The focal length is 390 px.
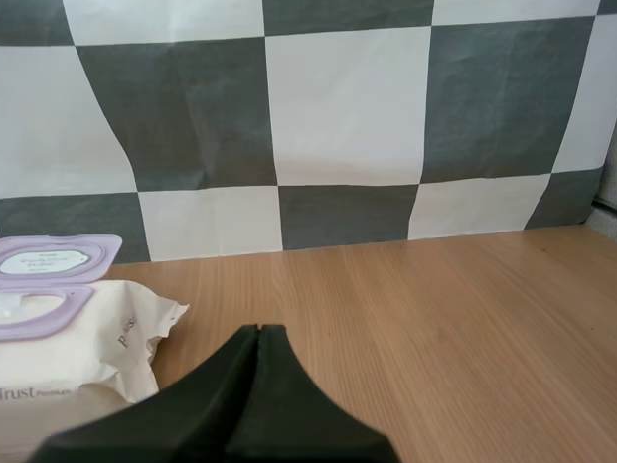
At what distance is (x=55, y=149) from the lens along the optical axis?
1.271ft

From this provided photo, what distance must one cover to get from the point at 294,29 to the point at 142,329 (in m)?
0.276

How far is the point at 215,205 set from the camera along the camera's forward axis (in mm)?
435

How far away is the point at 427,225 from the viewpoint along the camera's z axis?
1.553 ft

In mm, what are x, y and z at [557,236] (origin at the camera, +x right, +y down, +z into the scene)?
(312, 7, 478)

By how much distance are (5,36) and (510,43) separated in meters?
0.451

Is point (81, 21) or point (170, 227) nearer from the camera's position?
point (81, 21)

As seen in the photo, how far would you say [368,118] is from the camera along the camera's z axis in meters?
0.388

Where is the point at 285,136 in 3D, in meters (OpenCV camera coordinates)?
(-0.023, -0.096, 0.389)

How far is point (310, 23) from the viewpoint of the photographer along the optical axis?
33.5 centimetres

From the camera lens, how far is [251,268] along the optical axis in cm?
43.4

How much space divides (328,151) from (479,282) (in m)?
0.208

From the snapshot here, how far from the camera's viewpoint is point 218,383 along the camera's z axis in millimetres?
74

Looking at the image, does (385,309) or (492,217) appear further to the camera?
(492,217)

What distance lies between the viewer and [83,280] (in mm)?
295

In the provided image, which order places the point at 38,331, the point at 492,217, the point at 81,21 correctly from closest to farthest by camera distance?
the point at 38,331 → the point at 81,21 → the point at 492,217

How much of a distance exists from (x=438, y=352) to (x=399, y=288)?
9.1 cm

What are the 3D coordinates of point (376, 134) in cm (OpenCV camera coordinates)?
(7.0, -10.0, 39.8)

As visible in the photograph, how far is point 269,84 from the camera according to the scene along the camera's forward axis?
0.356 meters

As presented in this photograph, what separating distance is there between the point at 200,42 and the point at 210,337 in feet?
0.834

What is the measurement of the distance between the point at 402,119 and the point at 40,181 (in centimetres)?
38.8

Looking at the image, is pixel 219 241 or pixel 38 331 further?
pixel 219 241

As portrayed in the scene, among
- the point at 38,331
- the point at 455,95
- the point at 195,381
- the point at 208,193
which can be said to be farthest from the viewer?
the point at 208,193
